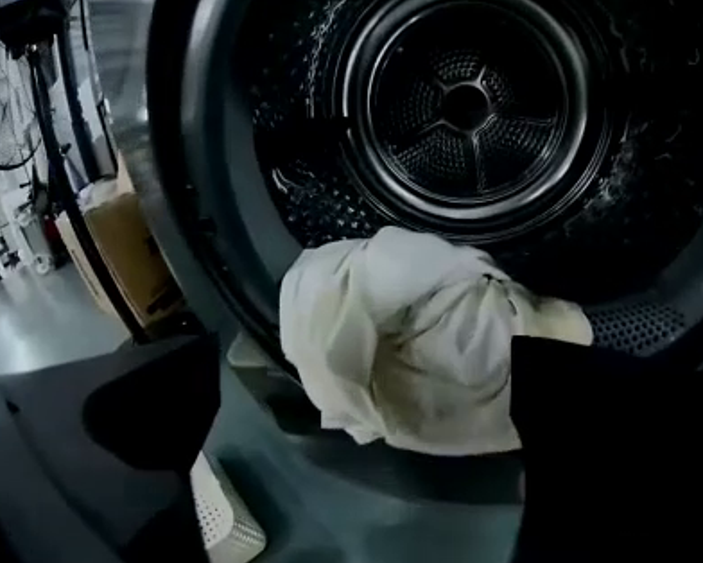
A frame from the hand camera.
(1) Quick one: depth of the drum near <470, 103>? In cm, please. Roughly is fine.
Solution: 43
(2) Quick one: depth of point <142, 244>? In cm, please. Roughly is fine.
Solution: 84
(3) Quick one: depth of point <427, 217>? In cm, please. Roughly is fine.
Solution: 58
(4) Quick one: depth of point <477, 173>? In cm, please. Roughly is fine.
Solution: 50
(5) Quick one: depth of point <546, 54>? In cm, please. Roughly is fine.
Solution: 31
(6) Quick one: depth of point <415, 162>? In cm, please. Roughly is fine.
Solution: 54
